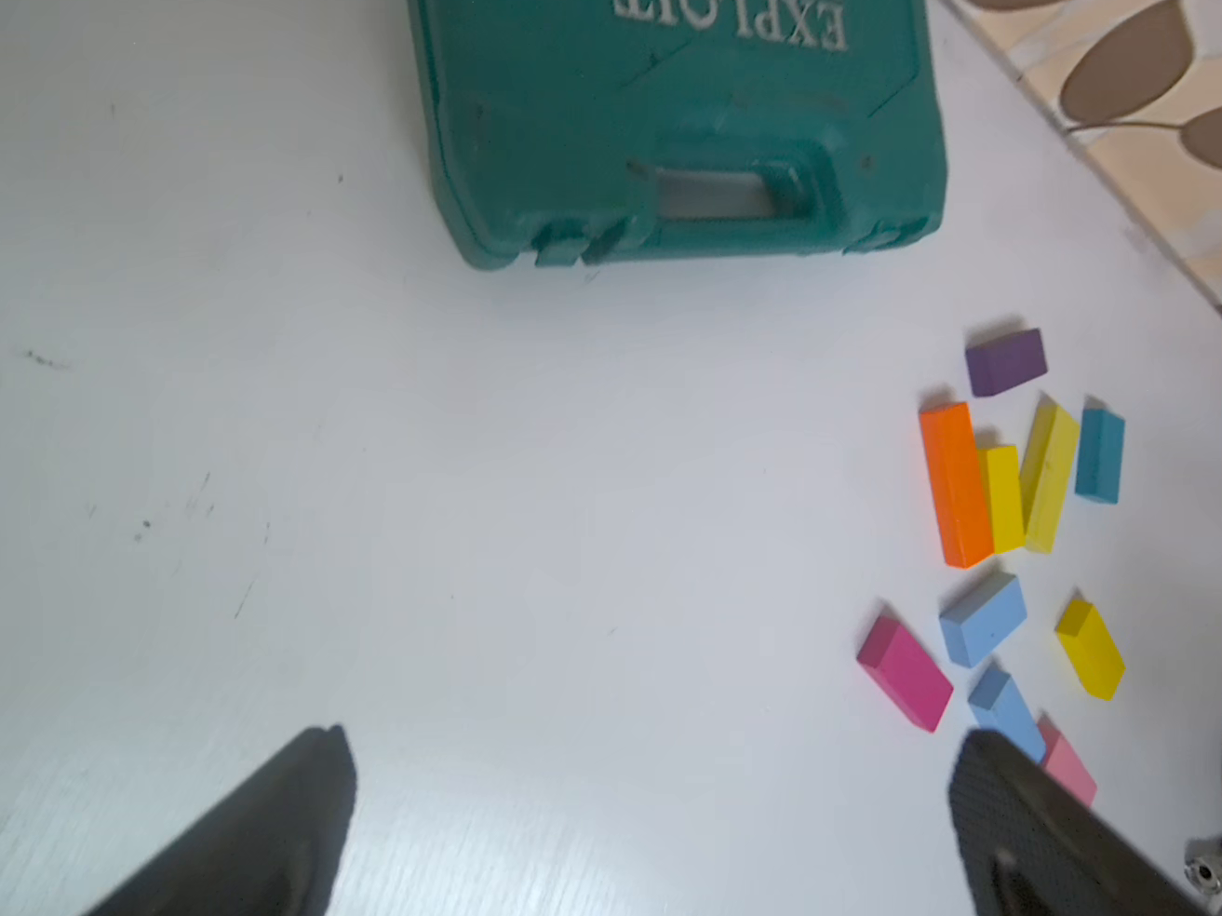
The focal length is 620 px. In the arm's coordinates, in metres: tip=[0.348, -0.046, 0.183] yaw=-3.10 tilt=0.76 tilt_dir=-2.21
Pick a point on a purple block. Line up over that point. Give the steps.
Purple block: pixel (1005, 361)
Where the gripper would land: (430, 589)
Offset right in the picture ≈ 0.338 m
Offset up in the picture ≈ 0.105 m
Picture right, in the arm's axes = (cos(yaw), sin(yaw)) = (cos(-3.10), sin(-3.10)) = (-0.999, -0.042)
Picture up, in the arm's axes = (-sin(yaw), cos(yaw)) = (0.042, -0.999)
Move = offset right * picture right + offset up * picture up = 0.338 * (-0.999, -0.042) + 0.105 * (0.042, -0.999) = (-0.333, -0.119) m
Target = tip + move = (0.348, -0.046) + (-0.333, -0.119) = (0.015, -0.165) m
Length of the move = sqrt((-0.333)^2 + (-0.119)^2) = 0.354 m
Already lined up (within 0.02 m)? 0.354 >= 0.02, so no
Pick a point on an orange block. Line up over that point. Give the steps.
Orange block: pixel (956, 478)
Where the gripper would land: (430, 589)
Offset right in the picture ≈ 0.288 m
Offset up in the picture ≈ 0.037 m
Picture right, in the arm's axes = (cos(yaw), sin(yaw)) = (cos(-3.10), sin(-3.10)) = (-0.999, -0.042)
Picture up, in the arm's axes = (-sin(yaw), cos(yaw)) = (0.042, -0.999)
Move = offset right * picture right + offset up * picture up = 0.288 * (-0.999, -0.042) + 0.037 * (0.042, -0.999) = (-0.286, -0.049) m
Target = tip + move = (0.348, -0.046) + (-0.286, -0.049) = (0.062, -0.095) m
Length of the move = sqrt((-0.286)^2 + (-0.049)^2) = 0.290 m
Already lined up (within 0.02 m)? 0.290 >= 0.02, so no
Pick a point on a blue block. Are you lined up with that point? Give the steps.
Blue block: pixel (987, 613)
Where the gripper would land: (430, 589)
Offset right in the picture ≈ 0.315 m
Offset up in the picture ≈ -0.039 m
Picture right, in the arm's axes = (cos(yaw), sin(yaw)) = (cos(-3.10), sin(-3.10)) = (-0.999, -0.042)
Picture up, in the arm's axes = (-sin(yaw), cos(yaw)) = (0.042, -0.999)
Move = offset right * picture right + offset up * picture up = 0.315 * (-0.999, -0.042) + (-0.039) * (0.042, -0.999) = (-0.316, 0.026) m
Target = tip + move = (0.348, -0.046) + (-0.316, 0.026) = (0.032, -0.020) m
Length of the move = sqrt((-0.316)^2 + 0.026^2) = 0.317 m
Lined up (within 0.02 m)? 0.317 >= 0.02, so no
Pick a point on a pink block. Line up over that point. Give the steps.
Pink block: pixel (893, 656)
Where the gripper would land: (430, 589)
Offset right in the picture ≈ 0.236 m
Offset up in the picture ≈ -0.052 m
Picture right, in the arm's axes = (cos(yaw), sin(yaw)) = (cos(-3.10), sin(-3.10)) = (-0.999, -0.042)
Picture up, in the arm's axes = (-sin(yaw), cos(yaw)) = (0.042, -0.999)
Move = offset right * picture right + offset up * picture up = 0.236 * (-0.999, -0.042) + (-0.052) * (0.042, -0.999) = (-0.238, 0.042) m
Target = tip + move = (0.348, -0.046) + (-0.238, 0.042) = (0.110, -0.004) m
Length of the move = sqrt((-0.238)^2 + 0.042^2) = 0.242 m
Already lined up (within 0.02 m)? 0.242 >= 0.02, so no
